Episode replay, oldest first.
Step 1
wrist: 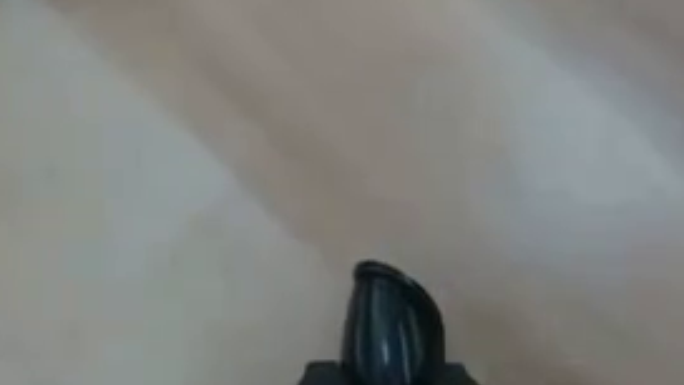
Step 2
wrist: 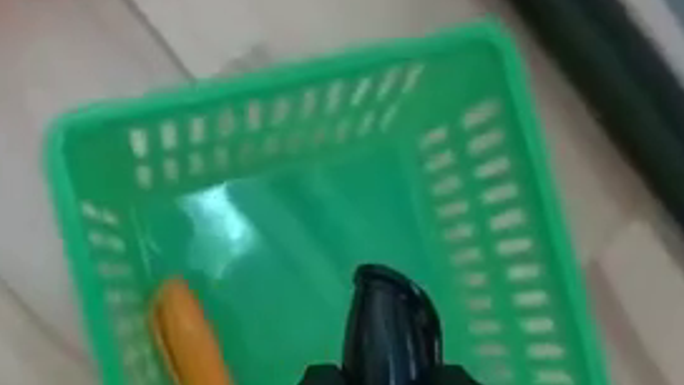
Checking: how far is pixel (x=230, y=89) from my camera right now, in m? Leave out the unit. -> 0.184
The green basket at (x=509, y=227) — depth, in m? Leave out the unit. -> 0.215
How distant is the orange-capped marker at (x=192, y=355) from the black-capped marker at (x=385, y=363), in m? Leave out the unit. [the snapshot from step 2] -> 0.127
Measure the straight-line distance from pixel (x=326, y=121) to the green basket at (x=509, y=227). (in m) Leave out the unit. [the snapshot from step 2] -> 0.056
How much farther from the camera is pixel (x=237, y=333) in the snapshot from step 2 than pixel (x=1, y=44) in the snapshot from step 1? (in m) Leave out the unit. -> 0.103
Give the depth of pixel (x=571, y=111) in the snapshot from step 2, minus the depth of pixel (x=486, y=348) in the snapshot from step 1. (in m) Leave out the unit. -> 0.157
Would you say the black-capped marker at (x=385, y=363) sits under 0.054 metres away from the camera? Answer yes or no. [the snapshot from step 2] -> No.
